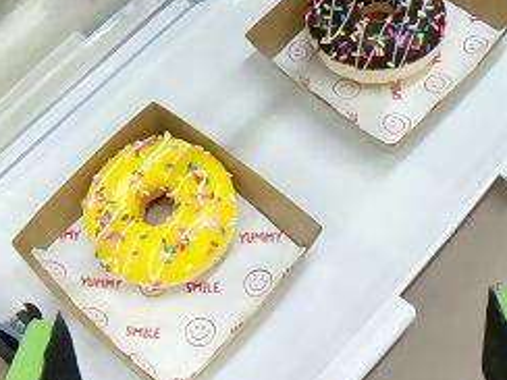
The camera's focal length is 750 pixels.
### How wide does the yellow donut located at 169,254 measure?
About 0.088m, judging by the image.

### What distance separates the sprinkled donut located at 372,11 from the camera?
That's 0.488m.

### How far from the camera would you say the yellow donut located at 169,254 is?
0.422m, roughly.

